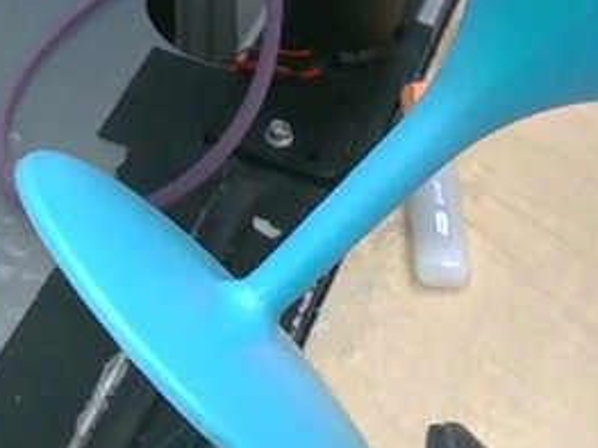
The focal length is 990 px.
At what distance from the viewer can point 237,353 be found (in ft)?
0.40

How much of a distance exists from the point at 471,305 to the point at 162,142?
0.547ft

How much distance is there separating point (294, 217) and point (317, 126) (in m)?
0.05

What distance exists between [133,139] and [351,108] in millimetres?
108

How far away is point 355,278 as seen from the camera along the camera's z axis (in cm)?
45.6

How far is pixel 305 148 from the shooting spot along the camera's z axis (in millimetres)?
483

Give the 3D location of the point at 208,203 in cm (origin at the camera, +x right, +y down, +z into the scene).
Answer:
(-4.2, -0.9, 46.7)

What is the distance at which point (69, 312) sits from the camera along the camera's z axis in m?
0.42

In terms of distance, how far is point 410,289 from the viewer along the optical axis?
452 millimetres

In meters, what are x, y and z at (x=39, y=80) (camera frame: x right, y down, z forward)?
(-0.128, -0.070, 0.505)

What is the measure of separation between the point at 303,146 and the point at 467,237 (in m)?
0.09

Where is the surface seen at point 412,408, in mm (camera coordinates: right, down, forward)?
(49, 79, 416)

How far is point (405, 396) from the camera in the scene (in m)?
0.42

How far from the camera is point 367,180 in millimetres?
140

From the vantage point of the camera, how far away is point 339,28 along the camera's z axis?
0.50 m

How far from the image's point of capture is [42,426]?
39.2 centimetres

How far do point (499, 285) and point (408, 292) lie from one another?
4.4 cm
